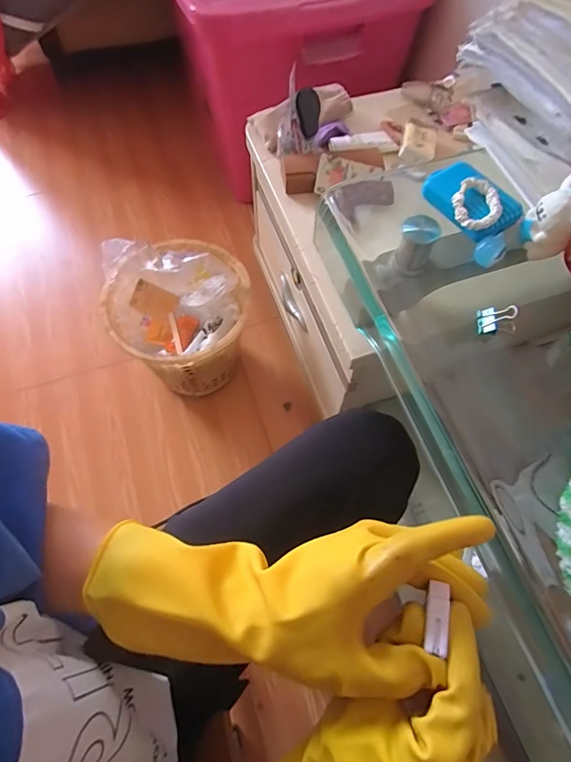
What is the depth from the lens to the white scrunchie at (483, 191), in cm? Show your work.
Opposite edges: (475, 177), (475, 231)
True size across the line of sight ≈ 5.6 cm
Size in the image = 231 - 177 = 54 px
Focal length ≈ 430 px
Distance = focal length × true size / size in the image = 430 × 5.6 / 54 = 44.6 cm
